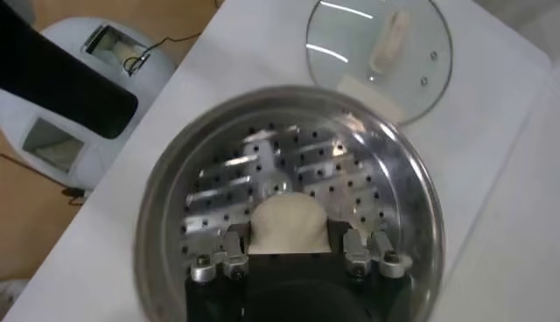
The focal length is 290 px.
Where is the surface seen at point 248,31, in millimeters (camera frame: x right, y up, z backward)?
(-59, 237, -503)

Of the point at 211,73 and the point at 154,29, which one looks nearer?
the point at 211,73

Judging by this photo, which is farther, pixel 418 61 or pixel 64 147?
pixel 64 147

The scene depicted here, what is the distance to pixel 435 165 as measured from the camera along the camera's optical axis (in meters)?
0.525

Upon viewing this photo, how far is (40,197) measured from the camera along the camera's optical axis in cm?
112.0

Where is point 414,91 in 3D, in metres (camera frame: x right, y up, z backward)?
(0.245, 0.139, -0.532)

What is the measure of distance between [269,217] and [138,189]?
0.325 metres

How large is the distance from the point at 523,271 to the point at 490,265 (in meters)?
0.067

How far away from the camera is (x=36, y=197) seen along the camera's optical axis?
1119 mm

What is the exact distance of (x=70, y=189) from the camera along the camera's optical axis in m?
0.975

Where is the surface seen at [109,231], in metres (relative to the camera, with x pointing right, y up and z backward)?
(-0.276, -0.104, -0.458)

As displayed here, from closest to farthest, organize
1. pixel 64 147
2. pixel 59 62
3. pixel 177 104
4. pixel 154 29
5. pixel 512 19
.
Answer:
pixel 177 104 → pixel 512 19 → pixel 59 62 → pixel 64 147 → pixel 154 29

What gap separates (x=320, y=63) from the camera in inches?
20.25

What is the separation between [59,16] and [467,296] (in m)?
1.717

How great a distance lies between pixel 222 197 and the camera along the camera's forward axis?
1.041 ft

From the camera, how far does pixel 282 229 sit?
0.747 feet

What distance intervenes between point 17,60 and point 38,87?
0.105 meters

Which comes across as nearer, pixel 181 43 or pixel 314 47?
pixel 314 47

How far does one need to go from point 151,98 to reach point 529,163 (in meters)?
1.061

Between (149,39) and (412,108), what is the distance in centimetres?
96.6

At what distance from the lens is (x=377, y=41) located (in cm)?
51.9

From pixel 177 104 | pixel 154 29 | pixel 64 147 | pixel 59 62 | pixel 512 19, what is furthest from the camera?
pixel 154 29

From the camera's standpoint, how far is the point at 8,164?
1.124m
